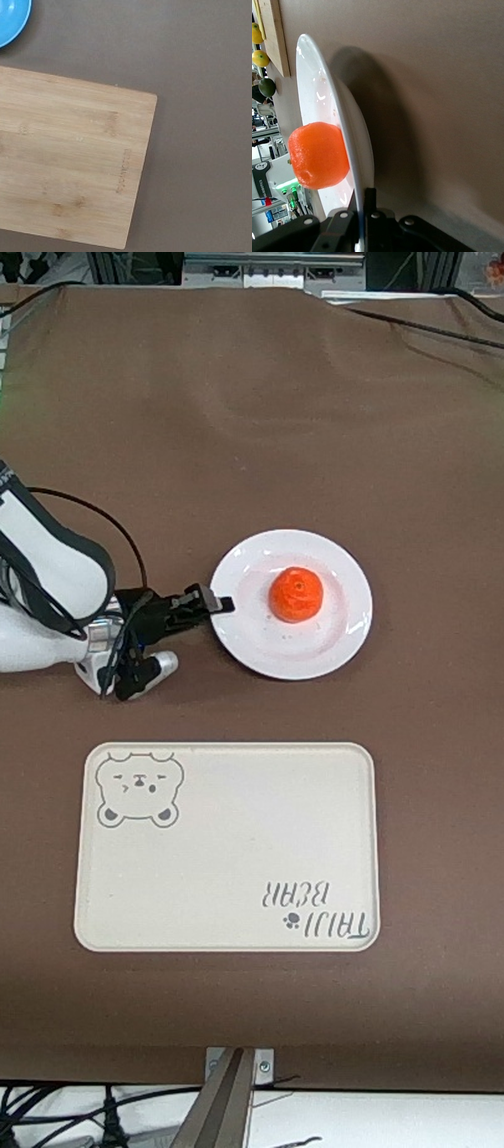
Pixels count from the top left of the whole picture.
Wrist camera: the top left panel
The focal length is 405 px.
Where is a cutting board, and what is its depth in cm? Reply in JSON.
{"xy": [32, 150], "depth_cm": 58.4}
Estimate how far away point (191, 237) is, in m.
0.622
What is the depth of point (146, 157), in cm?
60.1
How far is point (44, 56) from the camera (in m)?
0.577
